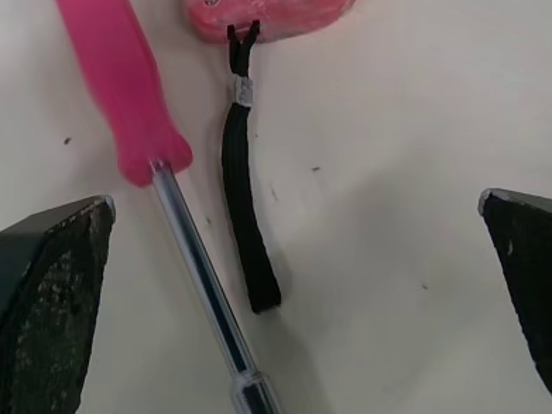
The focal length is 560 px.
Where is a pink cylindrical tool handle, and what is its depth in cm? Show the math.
Position in the image: (113, 51)
Opposite edges: (80, 67), (146, 41)
Apparent size = √((146 − 80)² + (67 − 41)²) = 71 px
Actual size ≈ 1.9 cm
Distance = focal length × actual size ÷ apparent size = 560 × 1.9 ÷ 71 = 15.0 cm
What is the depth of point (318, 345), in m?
0.118
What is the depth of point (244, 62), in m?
0.152
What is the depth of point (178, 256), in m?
0.129
